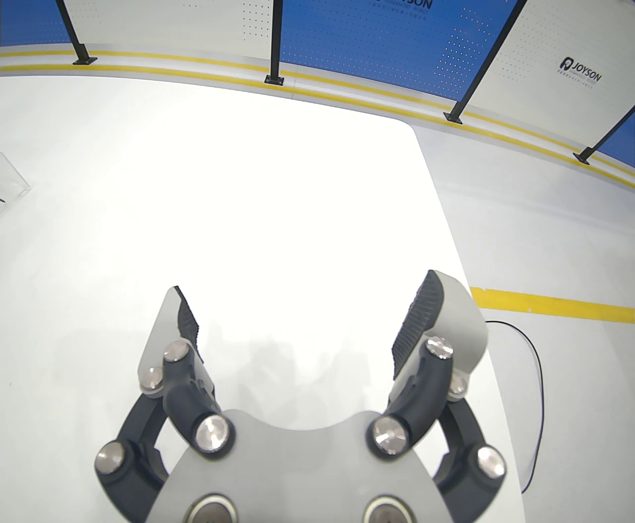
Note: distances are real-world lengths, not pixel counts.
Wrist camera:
measured distance the spot at (60, 232) to the spot at (433, 30) - 7.3 ft
farther one between the spot at (433, 30) and the spot at (523, 446) - the spot at (433, 30)
the spot at (498, 328) depth (from camera) - 3.4 ft
camera-to-spot at (531, 180) distance - 5.6 ft
the spot at (297, 81) observed depth - 5.6 ft
